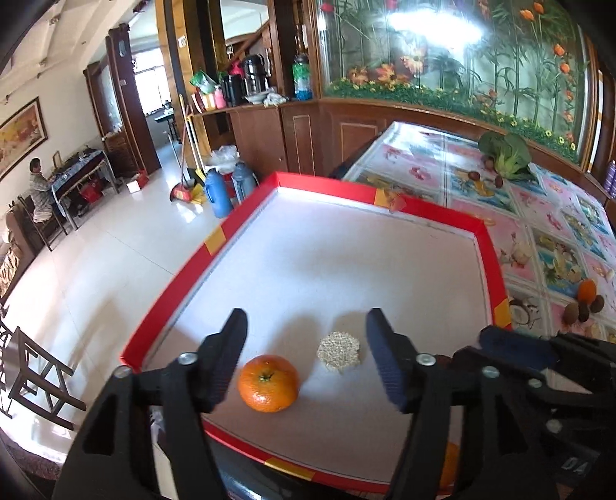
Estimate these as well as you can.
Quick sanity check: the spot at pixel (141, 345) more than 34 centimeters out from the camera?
no
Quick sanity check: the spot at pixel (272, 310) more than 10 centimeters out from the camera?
yes
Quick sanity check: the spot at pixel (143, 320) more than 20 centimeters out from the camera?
no
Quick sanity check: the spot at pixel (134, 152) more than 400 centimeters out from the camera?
no
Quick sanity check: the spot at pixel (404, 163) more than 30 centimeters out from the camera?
yes
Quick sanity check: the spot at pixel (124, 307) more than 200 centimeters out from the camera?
no
